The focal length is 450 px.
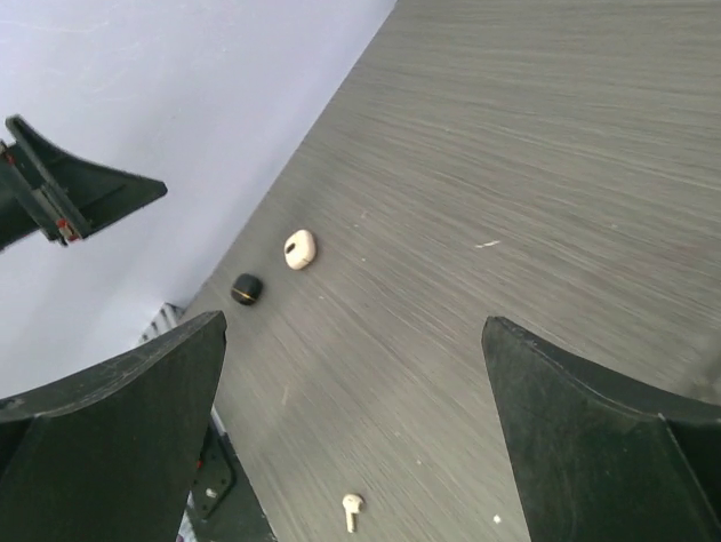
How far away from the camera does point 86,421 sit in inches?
2.92

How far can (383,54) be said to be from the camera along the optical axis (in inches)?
27.24

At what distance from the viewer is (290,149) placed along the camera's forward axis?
32.29 inches

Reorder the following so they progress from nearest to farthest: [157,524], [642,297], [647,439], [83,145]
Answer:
[647,439] < [157,524] < [642,297] < [83,145]

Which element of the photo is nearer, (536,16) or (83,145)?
(536,16)

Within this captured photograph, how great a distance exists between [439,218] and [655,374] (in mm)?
253

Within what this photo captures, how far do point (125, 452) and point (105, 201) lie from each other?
1.142 feet

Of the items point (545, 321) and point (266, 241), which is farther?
point (266, 241)

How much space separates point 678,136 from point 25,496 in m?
0.45

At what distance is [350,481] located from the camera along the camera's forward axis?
0.43 metres

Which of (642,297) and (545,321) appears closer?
(642,297)

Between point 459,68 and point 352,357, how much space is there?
38.6 cm

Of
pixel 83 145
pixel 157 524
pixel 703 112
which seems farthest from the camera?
pixel 83 145

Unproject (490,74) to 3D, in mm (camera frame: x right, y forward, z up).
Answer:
(155, 528, 233)

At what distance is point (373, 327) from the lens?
19.34 inches

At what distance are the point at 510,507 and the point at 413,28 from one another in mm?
641

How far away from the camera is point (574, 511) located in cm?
8.6

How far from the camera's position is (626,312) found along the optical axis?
337mm

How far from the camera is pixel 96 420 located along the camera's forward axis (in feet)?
0.25

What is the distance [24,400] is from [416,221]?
459 mm

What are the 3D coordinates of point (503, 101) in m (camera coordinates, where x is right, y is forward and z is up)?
(0.160, 0.499, 0.190)

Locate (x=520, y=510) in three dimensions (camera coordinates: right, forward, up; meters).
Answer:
(0.120, 0.332, -0.179)

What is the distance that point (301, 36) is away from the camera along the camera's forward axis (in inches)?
29.20
